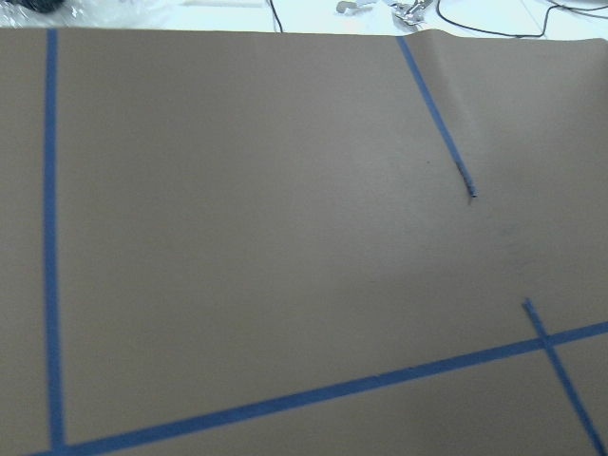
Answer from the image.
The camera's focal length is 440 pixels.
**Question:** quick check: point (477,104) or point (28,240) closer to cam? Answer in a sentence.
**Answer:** The nearer to the camera, of point (477,104) and point (28,240), is point (28,240).

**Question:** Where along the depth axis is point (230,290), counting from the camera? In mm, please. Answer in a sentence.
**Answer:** The z-distance from the camera to point (230,290) is 355 mm.

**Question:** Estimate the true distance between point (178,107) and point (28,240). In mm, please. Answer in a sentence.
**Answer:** The segment joining point (178,107) and point (28,240) has a length of 178 mm.

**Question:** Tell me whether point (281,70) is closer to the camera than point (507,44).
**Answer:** Yes

